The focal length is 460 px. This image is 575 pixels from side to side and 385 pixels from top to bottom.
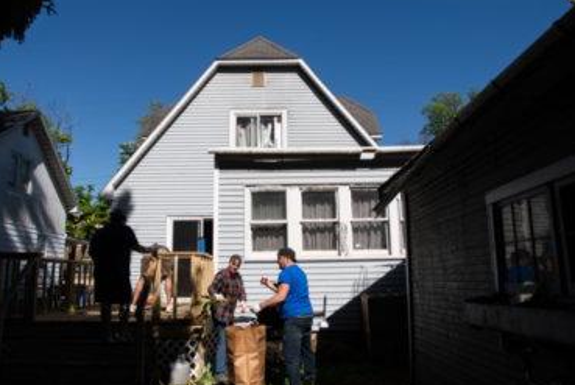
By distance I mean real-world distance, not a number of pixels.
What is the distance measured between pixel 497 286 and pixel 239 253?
728cm

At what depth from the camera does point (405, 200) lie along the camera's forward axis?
926 cm

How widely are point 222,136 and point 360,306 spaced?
8020 mm

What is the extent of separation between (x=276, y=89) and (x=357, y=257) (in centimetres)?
762

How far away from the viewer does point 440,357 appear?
7079 mm

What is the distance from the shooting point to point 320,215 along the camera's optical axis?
12147mm

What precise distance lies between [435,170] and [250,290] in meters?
5.97

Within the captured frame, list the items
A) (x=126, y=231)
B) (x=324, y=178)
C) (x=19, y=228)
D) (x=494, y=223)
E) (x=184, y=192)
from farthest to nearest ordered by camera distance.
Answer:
(x=19, y=228), (x=184, y=192), (x=324, y=178), (x=126, y=231), (x=494, y=223)

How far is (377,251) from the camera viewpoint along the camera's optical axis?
1207 cm

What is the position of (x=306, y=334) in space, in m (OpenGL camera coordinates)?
(0.31, -2.34, -7.69)

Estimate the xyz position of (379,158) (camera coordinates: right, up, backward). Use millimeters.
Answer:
(2425, 911, -12176)

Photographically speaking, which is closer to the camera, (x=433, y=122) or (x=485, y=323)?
(x=485, y=323)

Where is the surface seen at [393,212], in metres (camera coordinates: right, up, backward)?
(2.77, -0.52, -12.13)

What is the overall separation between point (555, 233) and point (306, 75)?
13.4m

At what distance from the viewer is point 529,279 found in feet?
15.7

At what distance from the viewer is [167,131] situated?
1650cm

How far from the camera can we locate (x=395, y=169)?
12238mm

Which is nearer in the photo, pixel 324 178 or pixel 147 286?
pixel 147 286

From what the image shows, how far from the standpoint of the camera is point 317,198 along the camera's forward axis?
12189 millimetres

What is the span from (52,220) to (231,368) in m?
18.0

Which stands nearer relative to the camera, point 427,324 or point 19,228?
point 427,324

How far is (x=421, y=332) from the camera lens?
8.13 metres

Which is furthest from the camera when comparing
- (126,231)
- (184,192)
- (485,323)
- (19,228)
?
(19,228)
